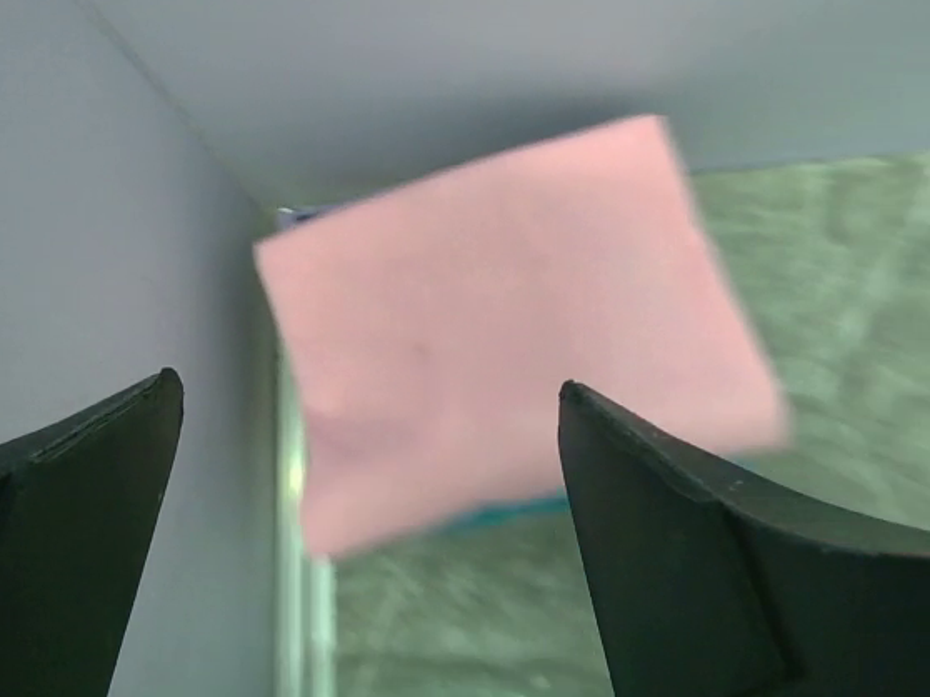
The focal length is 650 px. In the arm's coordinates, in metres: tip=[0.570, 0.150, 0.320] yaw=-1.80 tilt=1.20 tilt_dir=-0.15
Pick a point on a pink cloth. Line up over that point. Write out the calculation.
Pink cloth: at (439, 304)
Spot straight below the gripper: (458, 466)
Offset right in the image ≈ -0.010 m
Offset up in the image ≈ 0.089 m
Image right, in the arm's axes = (cos(yaw), sin(yaw)) = (cos(-1.80), sin(-1.80)) = (-0.227, -0.974)
Image up, in the arm's axes = (-sin(yaw), cos(yaw)) = (0.974, -0.227)
Move = offset right * image right + offset up * image up = -0.010 * (-0.227, -0.974) + 0.089 * (0.974, -0.227) = (0.089, -0.010) m
Goal = tip + move = (0.570, 0.150) + (0.089, -0.010) = (0.659, 0.140) m
Length of the move = sqrt(0.089^2 + (-0.010)^2) = 0.090 m
Already lined up (within 0.02 m)? 0.090 >= 0.02, so no
